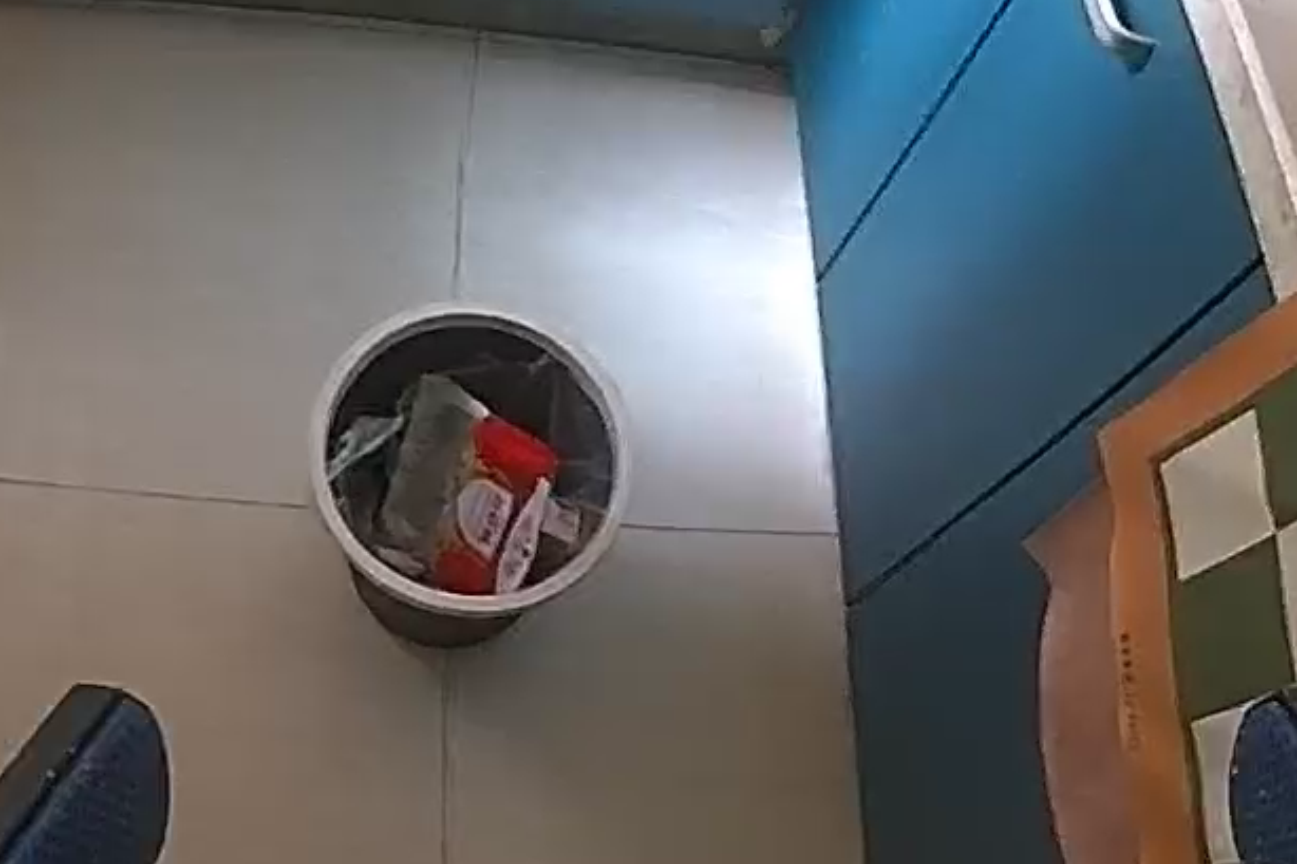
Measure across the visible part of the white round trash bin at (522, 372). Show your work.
Real span ≈ 25.0 cm
Opposite edges: (398, 315), (542, 602)
Span in the image = √((542 - 398)² + (602 - 315)²) = 321 px
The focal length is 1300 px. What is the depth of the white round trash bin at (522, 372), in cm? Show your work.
Depth = focal length × real span / span in the image = 1300 × 25.0 / 321 = 101.2 cm
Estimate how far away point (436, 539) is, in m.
0.999
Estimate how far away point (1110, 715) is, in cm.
65.5
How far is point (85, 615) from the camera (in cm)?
104.9
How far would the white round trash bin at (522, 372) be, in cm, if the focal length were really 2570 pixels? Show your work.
Depth = focal length × real span / span in the image = 2570 × 25.0 / 321 = 200.2 cm
